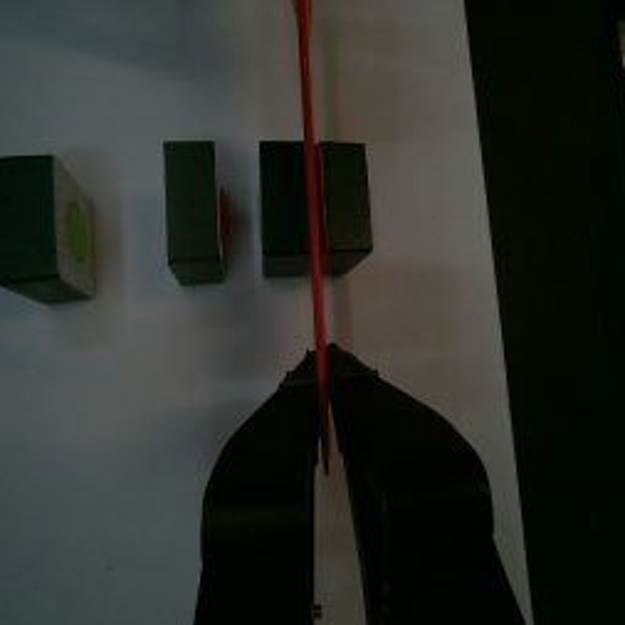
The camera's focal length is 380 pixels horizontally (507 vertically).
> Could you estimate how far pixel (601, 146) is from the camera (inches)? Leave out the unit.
7.7
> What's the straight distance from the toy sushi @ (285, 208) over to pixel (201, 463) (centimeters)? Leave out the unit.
8.4
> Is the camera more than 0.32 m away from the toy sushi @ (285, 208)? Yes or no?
no
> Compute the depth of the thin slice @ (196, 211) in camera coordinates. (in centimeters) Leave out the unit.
12.8
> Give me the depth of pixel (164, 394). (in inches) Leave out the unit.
6.1
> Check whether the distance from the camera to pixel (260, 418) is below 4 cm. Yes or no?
no
